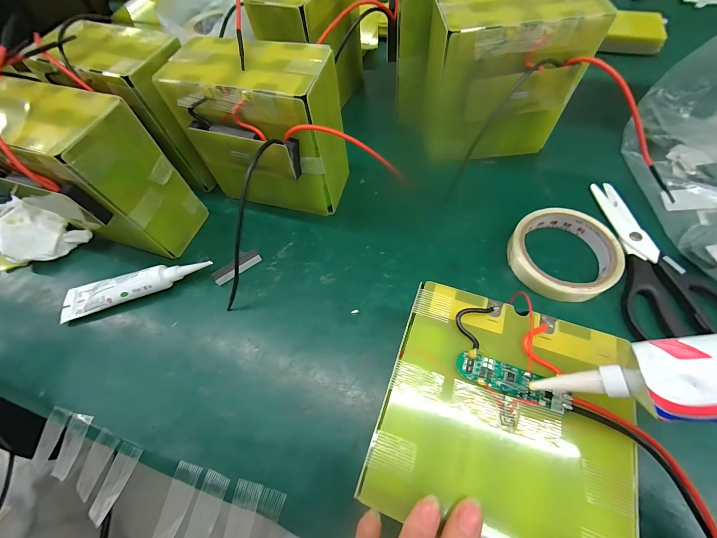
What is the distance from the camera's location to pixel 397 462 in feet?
0.568

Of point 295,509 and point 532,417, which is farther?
point 295,509

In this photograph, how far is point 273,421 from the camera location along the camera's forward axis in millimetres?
255

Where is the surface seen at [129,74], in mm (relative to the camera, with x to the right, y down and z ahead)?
(-201, -170, 265)

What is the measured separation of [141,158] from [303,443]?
0.941ft

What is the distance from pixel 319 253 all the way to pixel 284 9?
0.250 metres

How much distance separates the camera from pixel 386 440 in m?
0.179

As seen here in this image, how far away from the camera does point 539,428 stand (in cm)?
17.6

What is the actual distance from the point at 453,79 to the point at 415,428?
0.301 meters

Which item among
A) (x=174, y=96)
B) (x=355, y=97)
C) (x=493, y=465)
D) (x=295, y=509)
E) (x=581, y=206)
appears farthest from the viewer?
(x=355, y=97)

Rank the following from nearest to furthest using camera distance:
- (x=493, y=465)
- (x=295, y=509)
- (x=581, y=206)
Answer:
(x=493, y=465) → (x=295, y=509) → (x=581, y=206)

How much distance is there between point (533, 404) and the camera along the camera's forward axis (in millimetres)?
180

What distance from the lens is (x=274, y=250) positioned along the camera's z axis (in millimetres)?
341

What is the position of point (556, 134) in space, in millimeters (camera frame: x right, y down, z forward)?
(255, -174, 390)

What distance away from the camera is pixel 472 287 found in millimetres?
301

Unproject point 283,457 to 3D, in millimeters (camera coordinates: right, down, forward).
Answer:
(-60, 151, 242)

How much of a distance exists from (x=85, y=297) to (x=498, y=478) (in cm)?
40.1

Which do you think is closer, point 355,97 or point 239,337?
point 239,337

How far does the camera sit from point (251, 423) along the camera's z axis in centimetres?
25.4

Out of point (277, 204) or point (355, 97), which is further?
point (355, 97)

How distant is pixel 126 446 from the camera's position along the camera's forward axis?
0.250 m

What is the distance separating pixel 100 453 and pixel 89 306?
145 millimetres

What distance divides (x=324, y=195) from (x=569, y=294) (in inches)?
10.10
